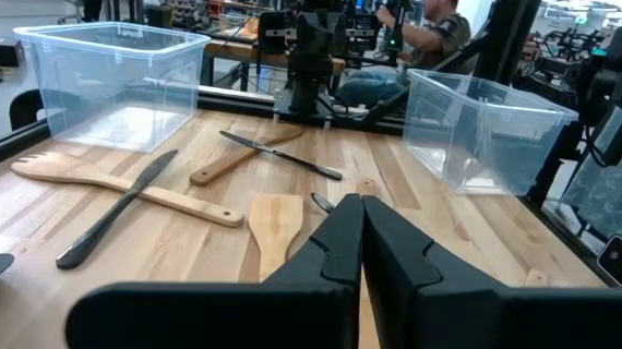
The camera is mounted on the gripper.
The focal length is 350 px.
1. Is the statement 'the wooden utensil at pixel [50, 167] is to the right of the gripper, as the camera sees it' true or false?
false
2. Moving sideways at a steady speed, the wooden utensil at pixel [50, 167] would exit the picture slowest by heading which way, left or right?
right
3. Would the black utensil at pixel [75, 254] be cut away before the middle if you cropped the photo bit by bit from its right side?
no
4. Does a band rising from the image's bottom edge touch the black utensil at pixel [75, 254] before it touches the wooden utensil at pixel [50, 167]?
yes
